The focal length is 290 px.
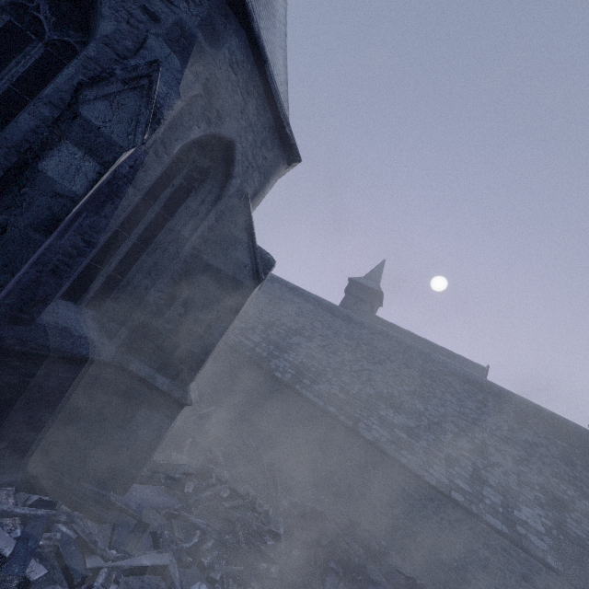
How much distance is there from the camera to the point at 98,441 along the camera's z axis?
16.0 feet

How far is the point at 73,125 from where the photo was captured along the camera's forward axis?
255cm

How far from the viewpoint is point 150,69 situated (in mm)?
2752

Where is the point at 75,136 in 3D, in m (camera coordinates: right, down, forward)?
(-1.92, -1.38, 2.57)

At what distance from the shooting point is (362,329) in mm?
20078

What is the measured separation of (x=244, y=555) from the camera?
5.62 meters

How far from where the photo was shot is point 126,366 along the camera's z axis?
5.05 m

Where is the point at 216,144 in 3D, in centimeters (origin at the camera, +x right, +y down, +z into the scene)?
(-132, -256, 500)

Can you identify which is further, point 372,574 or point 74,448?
point 372,574

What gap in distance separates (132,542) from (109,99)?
606 centimetres

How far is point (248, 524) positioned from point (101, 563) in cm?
321

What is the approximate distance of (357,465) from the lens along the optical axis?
40.1 feet

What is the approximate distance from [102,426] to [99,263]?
8.92 feet

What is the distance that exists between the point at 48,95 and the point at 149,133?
4.55 feet

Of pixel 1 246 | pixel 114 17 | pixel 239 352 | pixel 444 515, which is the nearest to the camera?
pixel 1 246

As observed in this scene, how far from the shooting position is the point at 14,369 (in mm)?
3561

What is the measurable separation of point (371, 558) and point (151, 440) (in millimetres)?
7403

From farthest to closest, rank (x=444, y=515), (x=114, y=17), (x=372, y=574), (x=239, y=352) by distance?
(x=239, y=352), (x=444, y=515), (x=372, y=574), (x=114, y=17)

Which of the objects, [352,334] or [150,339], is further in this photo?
[352,334]

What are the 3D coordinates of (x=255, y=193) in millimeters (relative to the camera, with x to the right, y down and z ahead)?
(-817, -2104, 6148)

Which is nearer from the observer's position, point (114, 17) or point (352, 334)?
point (114, 17)

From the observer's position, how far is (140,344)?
17.4 ft

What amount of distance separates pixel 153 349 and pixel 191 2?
5.09 meters
